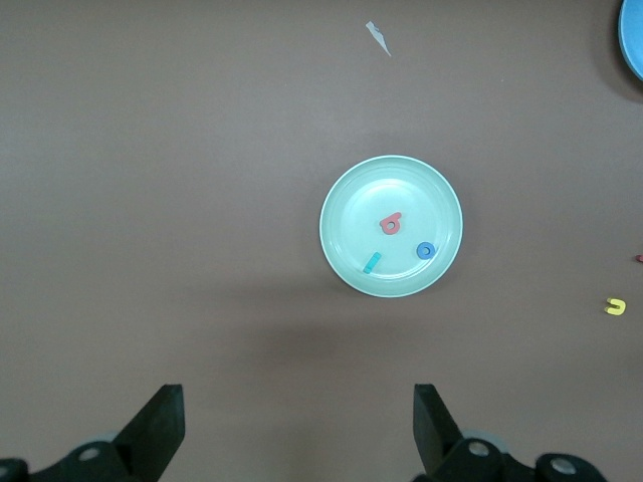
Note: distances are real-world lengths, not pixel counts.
**Question:** How long would a straight line from the point at (125, 311) to the point at (403, 265) be?
**Answer:** 42.1cm

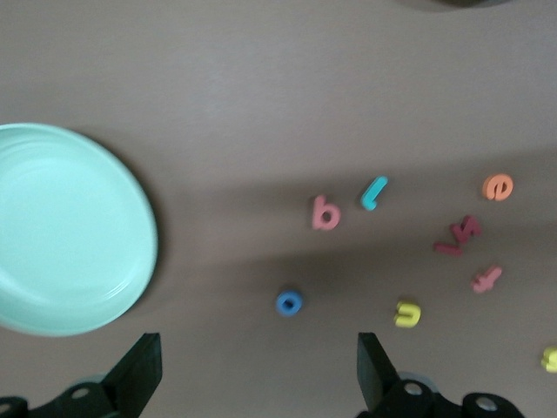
**Question:** How long would a straight line from the point at (501, 77) to the point at (220, 252) be?
**Answer:** 31.2cm

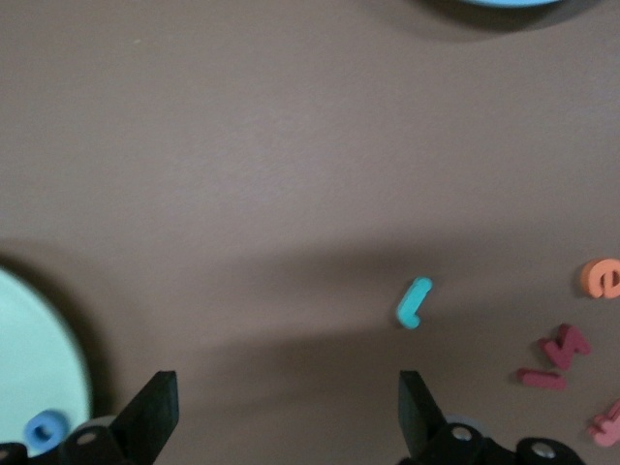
**Question:** How long would a straight line from the point at (115, 339) to the point at (430, 98) be?
**Answer:** 25.7cm

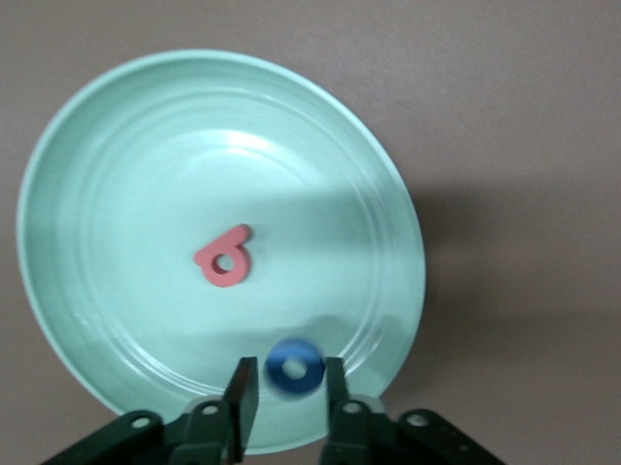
**Question:** How long would a straight line from the point at (389, 201) to the point at (253, 341) be?
**Answer:** 10.5cm

